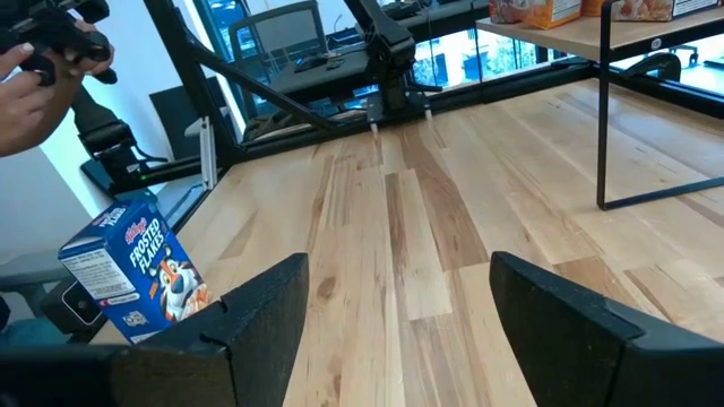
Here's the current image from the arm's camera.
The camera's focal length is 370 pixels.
fingertips → the blue cereal box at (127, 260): 10.4 inches
